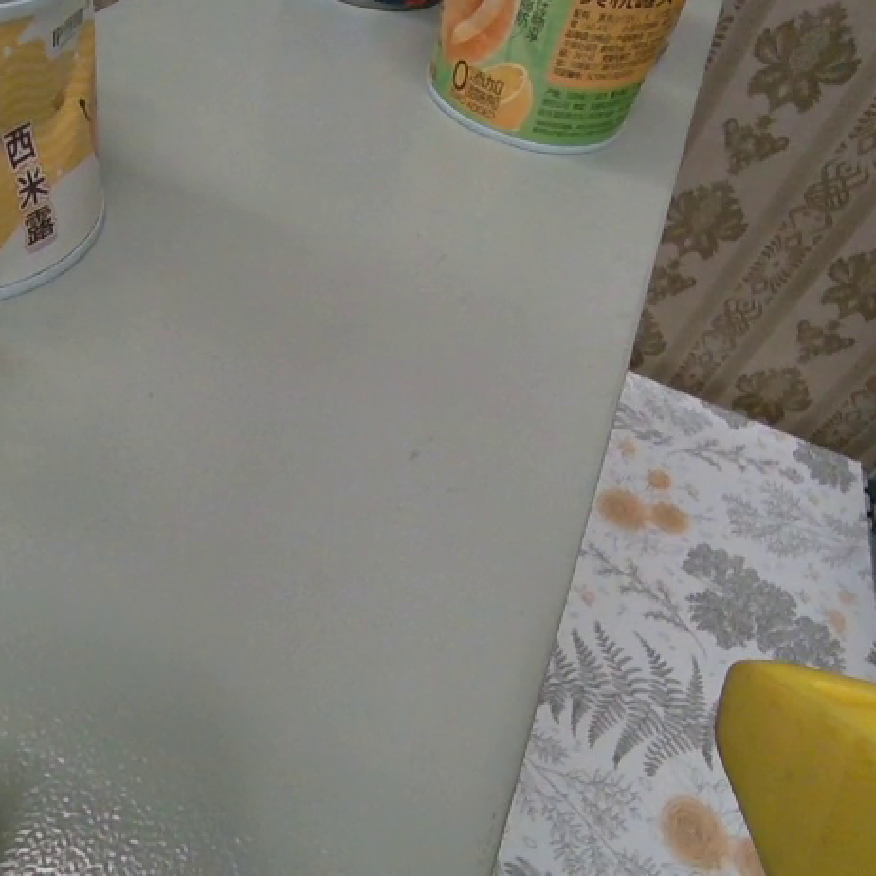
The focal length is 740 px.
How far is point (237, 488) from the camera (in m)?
0.143
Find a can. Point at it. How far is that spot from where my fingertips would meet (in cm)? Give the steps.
Where the fingertips would meet: at (352, 702), depth ≈ 9.3 cm
Can: at (547, 52), depth ≈ 22.4 cm
Ahead = object depth − fingertip depth = 22.4 − 9.3 = 13.1 cm
Right of the fingertips ≈ 6.1 cm
Down from the fingertips ≈ -14.8 cm
Distance = √(ahead² + right² + down²) = √(13.1² + 6.1² + (-14.8)²) = 20.7 cm
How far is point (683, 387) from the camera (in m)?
0.730
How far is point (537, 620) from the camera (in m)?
0.135
